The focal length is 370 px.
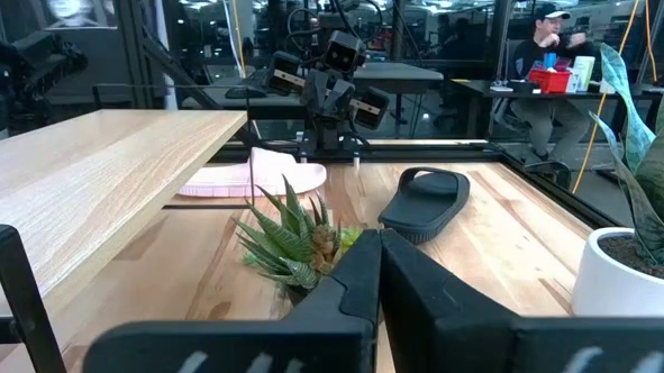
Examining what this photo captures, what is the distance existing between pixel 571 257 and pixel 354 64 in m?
0.405

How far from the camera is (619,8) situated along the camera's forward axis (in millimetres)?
3264

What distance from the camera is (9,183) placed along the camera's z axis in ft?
0.838

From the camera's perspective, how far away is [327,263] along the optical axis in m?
0.276

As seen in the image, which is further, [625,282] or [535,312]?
[535,312]

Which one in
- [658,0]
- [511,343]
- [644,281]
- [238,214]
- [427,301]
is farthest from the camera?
[658,0]

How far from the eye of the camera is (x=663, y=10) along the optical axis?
3.354 metres

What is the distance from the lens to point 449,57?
12.206ft

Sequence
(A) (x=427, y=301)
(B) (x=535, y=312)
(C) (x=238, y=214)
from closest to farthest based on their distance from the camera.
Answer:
(A) (x=427, y=301)
(B) (x=535, y=312)
(C) (x=238, y=214)

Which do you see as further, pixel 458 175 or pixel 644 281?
pixel 458 175

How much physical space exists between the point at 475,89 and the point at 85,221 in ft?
9.384

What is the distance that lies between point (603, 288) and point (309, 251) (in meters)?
0.259

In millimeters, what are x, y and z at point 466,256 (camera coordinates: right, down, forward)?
(166, 86, 442)

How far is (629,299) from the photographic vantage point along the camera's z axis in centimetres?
29.0

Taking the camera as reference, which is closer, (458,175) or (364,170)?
(458,175)

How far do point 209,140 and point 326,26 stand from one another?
0.334m

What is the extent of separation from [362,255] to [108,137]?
38.2cm

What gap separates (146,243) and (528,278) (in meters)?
0.461

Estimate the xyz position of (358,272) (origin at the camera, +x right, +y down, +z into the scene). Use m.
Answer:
(0.006, 0.018, 0.075)

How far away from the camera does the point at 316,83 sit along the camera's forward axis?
0.551 m

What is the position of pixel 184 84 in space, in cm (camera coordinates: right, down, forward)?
(-29.3, -20.3, 73.5)

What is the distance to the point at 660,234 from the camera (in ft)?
0.934

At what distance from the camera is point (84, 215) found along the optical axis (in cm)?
21.0
